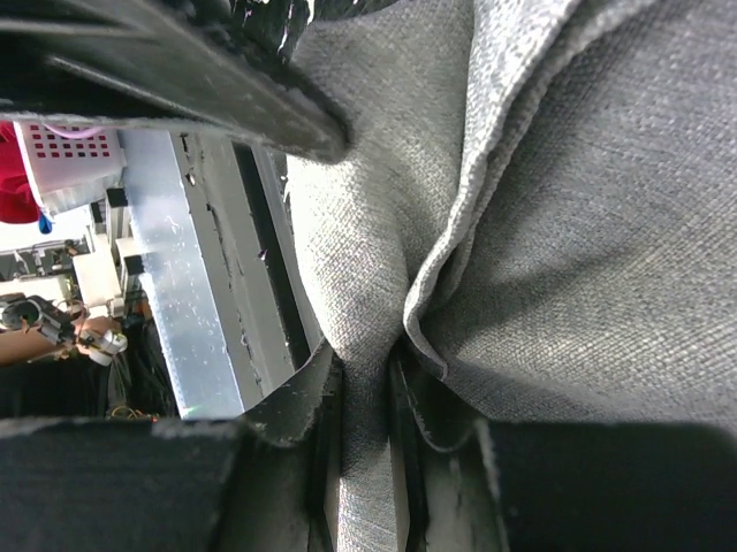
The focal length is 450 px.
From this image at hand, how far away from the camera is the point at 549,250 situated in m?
0.094

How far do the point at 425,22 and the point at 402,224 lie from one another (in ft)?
0.136

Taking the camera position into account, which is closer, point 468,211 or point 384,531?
point 468,211

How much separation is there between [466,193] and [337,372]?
0.052 meters

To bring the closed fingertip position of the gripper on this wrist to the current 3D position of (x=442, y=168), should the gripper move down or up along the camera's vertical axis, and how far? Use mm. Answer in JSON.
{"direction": "up", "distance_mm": 44}

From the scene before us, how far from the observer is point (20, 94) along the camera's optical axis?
0.264 feet

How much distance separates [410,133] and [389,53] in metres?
0.016

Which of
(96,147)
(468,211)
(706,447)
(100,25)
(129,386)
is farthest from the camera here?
(129,386)

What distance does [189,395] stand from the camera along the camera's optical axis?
0.560 meters

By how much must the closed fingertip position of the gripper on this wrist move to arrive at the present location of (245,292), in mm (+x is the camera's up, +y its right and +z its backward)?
(12, -78, -134)

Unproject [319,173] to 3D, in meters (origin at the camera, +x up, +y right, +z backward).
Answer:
(0.024, -0.012, -0.102)

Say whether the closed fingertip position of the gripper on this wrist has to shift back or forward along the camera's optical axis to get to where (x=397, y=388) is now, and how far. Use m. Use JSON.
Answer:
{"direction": "back", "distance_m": 0.047}

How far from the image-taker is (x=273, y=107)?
86 mm

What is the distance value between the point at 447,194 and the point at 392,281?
23mm

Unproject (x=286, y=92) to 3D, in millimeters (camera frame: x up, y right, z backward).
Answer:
(36, -17, -87)

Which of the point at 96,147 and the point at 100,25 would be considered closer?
the point at 100,25

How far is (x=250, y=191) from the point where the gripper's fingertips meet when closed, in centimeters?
13.9

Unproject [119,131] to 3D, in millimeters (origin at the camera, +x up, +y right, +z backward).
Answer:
(194, -330, -580)

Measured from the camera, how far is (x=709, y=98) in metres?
0.069

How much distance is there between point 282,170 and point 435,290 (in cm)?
12.0

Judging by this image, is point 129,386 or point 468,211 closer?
point 468,211

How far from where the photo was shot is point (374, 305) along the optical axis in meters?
0.104

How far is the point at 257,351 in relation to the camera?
0.287 m

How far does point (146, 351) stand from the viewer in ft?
3.101

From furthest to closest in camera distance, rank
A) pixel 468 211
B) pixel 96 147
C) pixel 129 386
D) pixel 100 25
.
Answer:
pixel 129 386
pixel 96 147
pixel 468 211
pixel 100 25

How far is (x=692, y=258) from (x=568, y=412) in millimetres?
41

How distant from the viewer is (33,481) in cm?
3.1
